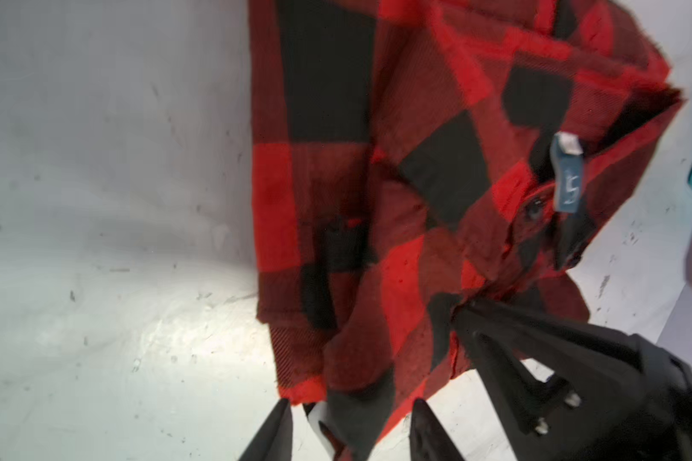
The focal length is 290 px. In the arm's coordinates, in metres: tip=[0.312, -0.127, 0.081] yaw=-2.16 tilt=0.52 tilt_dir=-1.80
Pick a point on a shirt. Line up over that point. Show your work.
Shirt: at (351, 177)
Where the gripper would land: (294, 322)
Error right in the image ≈ 0.016 m
Error up in the image ≈ 0.070 m
Image right, in the arm's axes = (cos(yaw), sin(yaw)) = (cos(-2.16), sin(-2.16)) = (-0.556, -0.831)
Image up, in the arm's axes = (-sin(yaw), cos(yaw)) = (0.831, -0.556)
Move = error right × image right + error up × image up = 0.016 × (-0.556, -0.831) + 0.070 × (0.831, -0.556) = (0.049, -0.052) m
Goal = tip + move = (0.312, -0.127) + (0.049, -0.052) = (0.361, -0.179) m
Length of the move = √(0.049² + (-0.052)²) = 0.071 m
Lined up already (within 0.02 m)? 0.071 ≥ 0.02, so no
